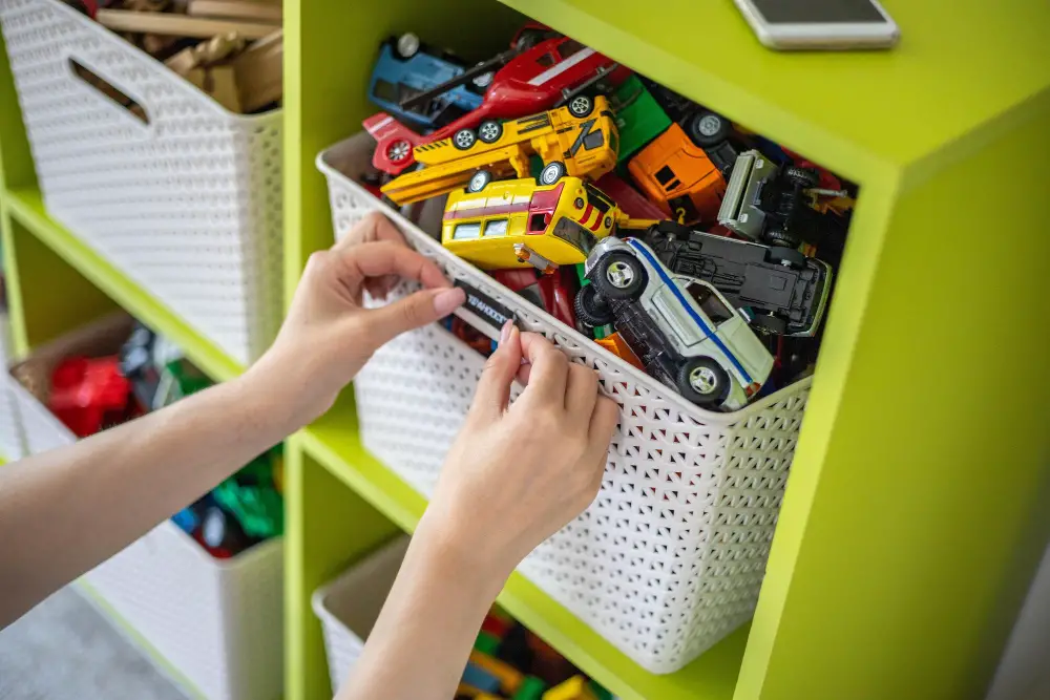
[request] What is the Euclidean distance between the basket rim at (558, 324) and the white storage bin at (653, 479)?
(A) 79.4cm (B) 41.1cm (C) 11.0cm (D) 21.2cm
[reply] C
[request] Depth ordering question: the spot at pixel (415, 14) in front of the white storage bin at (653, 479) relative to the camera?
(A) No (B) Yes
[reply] A
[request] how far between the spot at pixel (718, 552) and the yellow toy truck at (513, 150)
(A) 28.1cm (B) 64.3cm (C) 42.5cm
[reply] A
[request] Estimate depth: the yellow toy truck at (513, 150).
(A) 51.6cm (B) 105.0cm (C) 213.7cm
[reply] B
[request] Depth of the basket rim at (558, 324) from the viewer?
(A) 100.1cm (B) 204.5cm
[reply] A
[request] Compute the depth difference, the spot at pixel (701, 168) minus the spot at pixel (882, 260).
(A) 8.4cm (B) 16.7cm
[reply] B
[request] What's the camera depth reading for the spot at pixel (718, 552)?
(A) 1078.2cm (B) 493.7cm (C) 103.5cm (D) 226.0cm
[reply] C
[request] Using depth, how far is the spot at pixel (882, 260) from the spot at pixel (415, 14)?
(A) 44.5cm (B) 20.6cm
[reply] A
